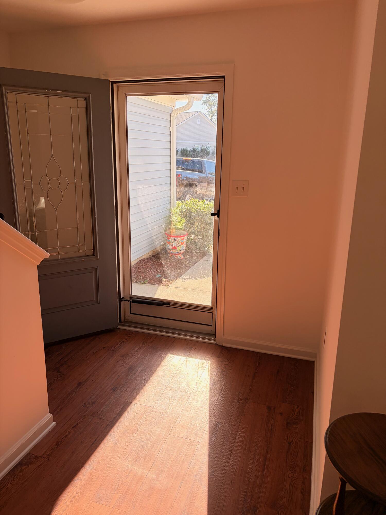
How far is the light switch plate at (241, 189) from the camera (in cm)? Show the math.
Edges: (240, 179), (240, 196)
Actual span ≈ 12.3 cm
Span in the image = 196 − 179 = 17 px
Focal length ≈ 390 px
Depth = focal length × actual span / span in the image = 390 × 12.3 / 17 = 282.2 cm
